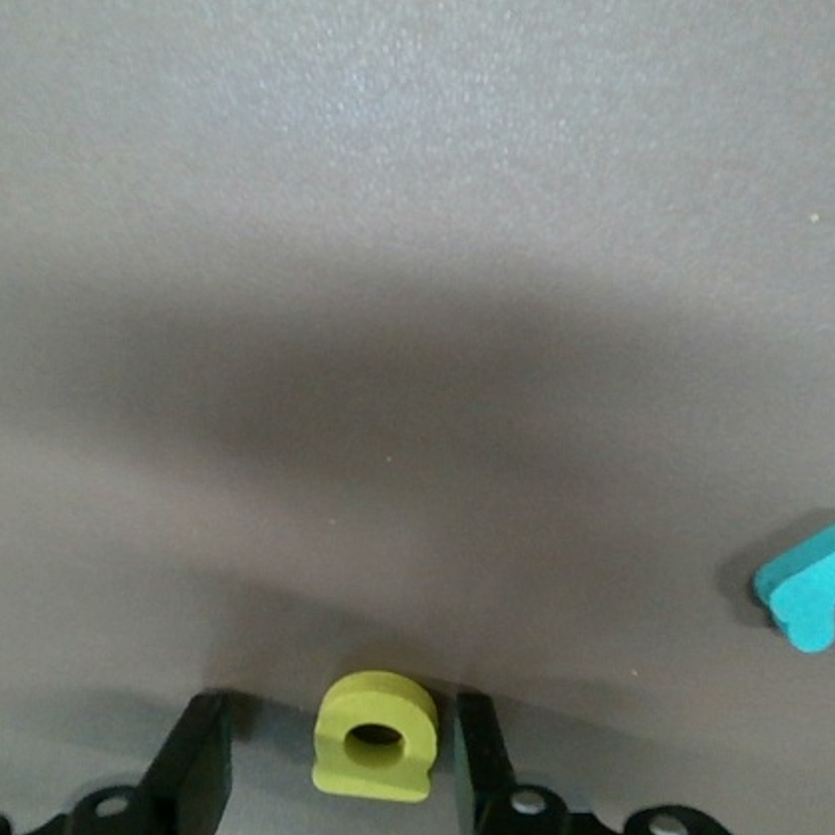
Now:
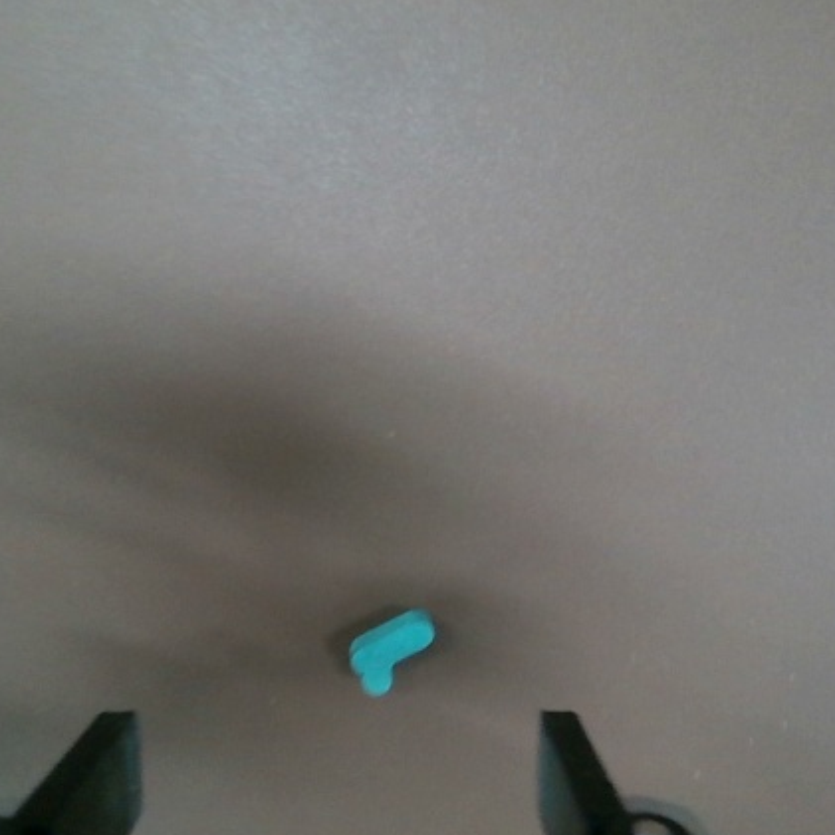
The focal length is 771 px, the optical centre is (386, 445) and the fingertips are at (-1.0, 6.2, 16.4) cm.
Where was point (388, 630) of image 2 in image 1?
[827, 548]
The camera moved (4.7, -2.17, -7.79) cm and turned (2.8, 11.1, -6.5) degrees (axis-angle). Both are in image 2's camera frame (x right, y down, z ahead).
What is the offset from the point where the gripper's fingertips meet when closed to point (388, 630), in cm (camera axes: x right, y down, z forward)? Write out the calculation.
Same point in image 1: (827, 548)
Lens distortion: small
With the camera's turn undone = (827, 548) rotated by (-2.8, -11.1, 6.5) degrees = (635, 614)
Parallax in x = 635 - 388 = 247 px
Pixels from centre = 635 - 386 = 249 px
Depth = (focal length · move right - pixels from centre · move ahead) / parallax = (771 · 4.7 - 249 · (-7.79)) / 247 = (3623.7 - (-1939.71)) / 247 = 5563.41 / 247 = 22.5 cm
Right of the camera = (x - centre x) · depth / focal length = (388 - 386) · 22.5 / 771 = 0.1 cm
Down from the camera = (y - centre y) · depth / focal length = (630 - 445) · 22.5 / 771 = 5.4 cm
From the fingertips = (right, down, depth) - fingertips = (0.1, 5.4, 22.5) - (-1.0, 6.2, 16.4) = (1.1, -0.8, 6.1) cm
Is that point where the fingertips would close? no
